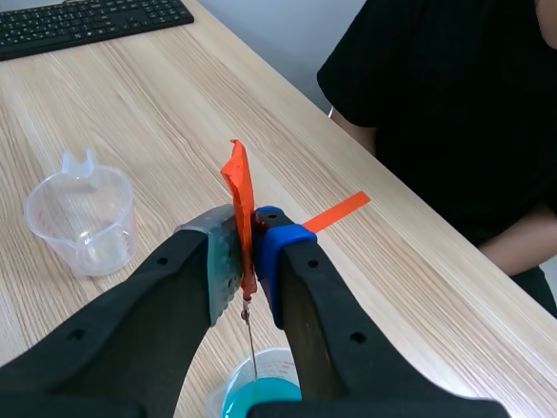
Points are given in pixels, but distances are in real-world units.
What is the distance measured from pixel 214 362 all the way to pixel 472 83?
44.9 cm

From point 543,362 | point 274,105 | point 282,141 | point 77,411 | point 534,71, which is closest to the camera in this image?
point 77,411

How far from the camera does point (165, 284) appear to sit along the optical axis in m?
0.081

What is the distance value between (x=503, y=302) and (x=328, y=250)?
21.5cm

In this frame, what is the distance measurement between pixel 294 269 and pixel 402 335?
355 millimetres

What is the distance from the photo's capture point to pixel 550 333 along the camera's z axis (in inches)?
16.25

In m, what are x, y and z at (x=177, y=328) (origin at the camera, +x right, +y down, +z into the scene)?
(-0.024, 0.029, 0.089)

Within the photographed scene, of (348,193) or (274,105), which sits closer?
(348,193)

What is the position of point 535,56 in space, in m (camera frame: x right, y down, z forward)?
(0.292, -0.173, 0.414)

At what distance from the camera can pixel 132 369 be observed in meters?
0.071

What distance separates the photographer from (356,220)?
1.579 feet

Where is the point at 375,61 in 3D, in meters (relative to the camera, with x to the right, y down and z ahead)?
(0.140, -0.214, 0.536)

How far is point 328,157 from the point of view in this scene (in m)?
0.544

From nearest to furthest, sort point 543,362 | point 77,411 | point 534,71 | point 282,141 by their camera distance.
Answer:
point 77,411
point 543,362
point 534,71
point 282,141

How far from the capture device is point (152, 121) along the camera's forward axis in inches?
21.66

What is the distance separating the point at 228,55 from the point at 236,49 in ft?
0.092

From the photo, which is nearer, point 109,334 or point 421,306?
point 109,334

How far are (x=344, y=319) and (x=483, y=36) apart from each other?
19.21 inches

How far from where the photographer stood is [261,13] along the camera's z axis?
0.834 metres

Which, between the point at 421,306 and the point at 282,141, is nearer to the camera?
the point at 421,306

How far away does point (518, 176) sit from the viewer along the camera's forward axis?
51.8cm

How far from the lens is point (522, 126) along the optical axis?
465mm

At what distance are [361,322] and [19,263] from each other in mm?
442
